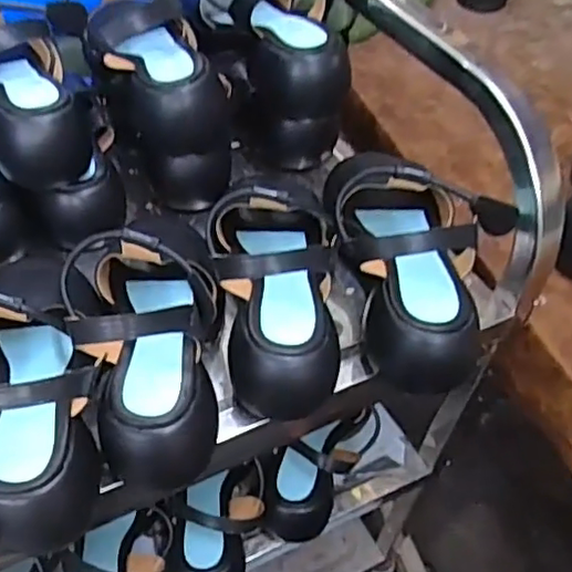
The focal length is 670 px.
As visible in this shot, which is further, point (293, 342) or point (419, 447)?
point (419, 447)

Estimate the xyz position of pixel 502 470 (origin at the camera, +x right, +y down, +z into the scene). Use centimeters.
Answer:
(39.1, 34.2, 125.2)

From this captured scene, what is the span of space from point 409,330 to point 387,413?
1.138 ft

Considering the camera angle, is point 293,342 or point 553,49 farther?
point 553,49

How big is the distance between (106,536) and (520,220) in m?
0.481

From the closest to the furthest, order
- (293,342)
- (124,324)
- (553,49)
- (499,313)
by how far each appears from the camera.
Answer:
(124,324) < (293,342) < (499,313) < (553,49)

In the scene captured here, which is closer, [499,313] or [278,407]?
[278,407]

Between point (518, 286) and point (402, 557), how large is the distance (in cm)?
58.2

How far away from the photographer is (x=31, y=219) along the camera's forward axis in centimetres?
56.0

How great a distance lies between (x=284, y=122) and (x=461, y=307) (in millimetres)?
266

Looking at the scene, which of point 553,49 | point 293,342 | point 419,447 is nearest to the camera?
point 293,342

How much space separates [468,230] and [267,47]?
248mm

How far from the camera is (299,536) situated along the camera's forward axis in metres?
0.683

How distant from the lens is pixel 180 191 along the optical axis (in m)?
0.617

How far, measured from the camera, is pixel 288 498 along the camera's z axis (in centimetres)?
66.1

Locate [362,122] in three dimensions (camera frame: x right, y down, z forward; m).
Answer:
(0.088, -0.194, 0.836)

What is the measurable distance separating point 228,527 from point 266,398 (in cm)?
21.9

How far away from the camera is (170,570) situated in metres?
0.617

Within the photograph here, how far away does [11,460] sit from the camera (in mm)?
375

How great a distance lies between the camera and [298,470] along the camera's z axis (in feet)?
2.221

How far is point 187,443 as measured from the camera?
41.6cm

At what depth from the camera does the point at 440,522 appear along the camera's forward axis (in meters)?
1.214

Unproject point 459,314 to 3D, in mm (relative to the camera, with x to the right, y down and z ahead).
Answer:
(118, 22, 477)
